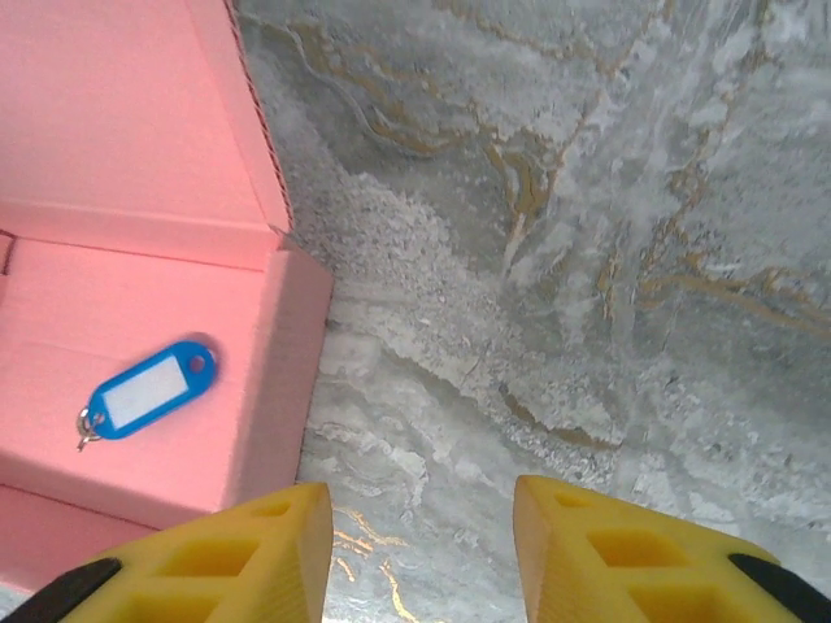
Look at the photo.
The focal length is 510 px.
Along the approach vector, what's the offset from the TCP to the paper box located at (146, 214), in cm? 8.7 centimeters
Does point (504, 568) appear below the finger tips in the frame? Yes
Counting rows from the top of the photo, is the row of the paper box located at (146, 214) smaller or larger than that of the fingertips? Smaller
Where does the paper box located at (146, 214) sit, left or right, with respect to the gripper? Left
